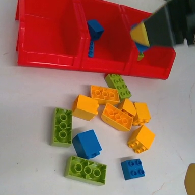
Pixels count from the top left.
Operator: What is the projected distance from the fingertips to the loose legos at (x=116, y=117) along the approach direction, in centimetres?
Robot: 27.6 cm
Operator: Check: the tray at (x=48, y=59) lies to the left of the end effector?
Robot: yes
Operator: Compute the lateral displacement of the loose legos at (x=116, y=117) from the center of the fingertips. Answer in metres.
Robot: 0.065 m right
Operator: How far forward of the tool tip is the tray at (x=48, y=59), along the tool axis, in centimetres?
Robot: 30.1 cm
